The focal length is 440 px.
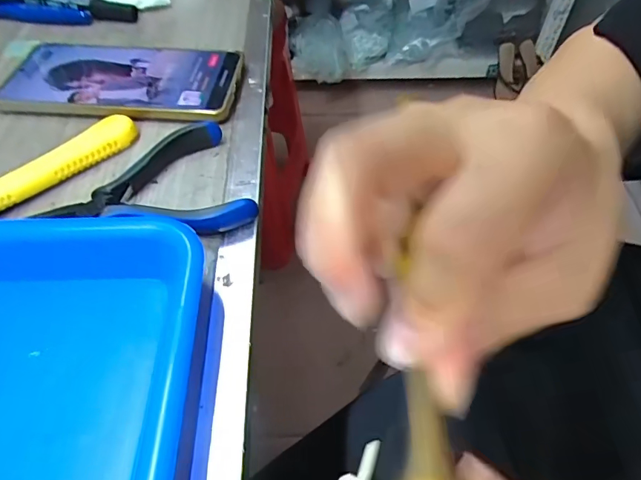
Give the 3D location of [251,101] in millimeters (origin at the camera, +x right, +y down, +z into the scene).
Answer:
(-50, -99, 314)

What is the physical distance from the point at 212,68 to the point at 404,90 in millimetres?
1229

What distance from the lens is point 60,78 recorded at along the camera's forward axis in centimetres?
31.4

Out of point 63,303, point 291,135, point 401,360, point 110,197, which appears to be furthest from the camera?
point 291,135

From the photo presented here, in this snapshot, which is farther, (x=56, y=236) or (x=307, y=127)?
(x=307, y=127)

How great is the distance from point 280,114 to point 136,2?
29.01 inches

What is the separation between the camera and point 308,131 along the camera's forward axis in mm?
1398

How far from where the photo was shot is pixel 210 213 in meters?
0.232

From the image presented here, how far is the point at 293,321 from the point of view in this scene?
3.779 ft

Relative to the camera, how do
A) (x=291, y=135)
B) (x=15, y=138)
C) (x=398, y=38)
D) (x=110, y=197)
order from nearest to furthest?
(x=110, y=197) < (x=15, y=138) < (x=291, y=135) < (x=398, y=38)

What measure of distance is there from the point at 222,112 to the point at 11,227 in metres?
0.142

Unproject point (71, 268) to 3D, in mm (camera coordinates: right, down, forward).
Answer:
(-119, 14, 211)

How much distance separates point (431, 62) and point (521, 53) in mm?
273

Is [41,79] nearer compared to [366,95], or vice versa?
[41,79]

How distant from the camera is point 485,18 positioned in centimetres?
127.9

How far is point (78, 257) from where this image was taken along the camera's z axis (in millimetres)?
212

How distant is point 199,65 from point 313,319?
90.6cm

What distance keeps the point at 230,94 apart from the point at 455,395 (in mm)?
263

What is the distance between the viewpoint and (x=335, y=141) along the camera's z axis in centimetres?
10.6

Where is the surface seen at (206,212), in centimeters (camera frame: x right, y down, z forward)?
(-6.0, -1.5, 23.4)

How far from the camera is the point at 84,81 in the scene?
313mm

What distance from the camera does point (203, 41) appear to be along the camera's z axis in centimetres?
44.7
